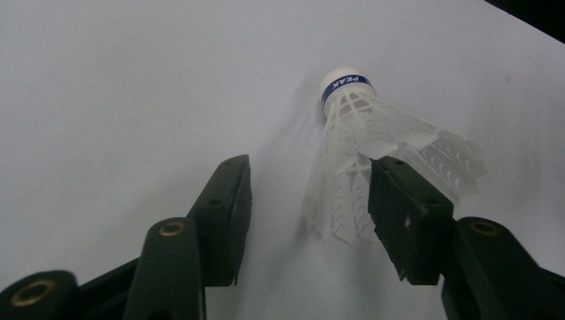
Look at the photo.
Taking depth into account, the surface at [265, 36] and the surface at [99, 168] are eleven centimetres apart.
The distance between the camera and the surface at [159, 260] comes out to six centimetres.
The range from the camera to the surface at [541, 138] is eighteen centimetres.
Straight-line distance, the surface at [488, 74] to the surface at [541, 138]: five centimetres.
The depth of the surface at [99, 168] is twelve centimetres.
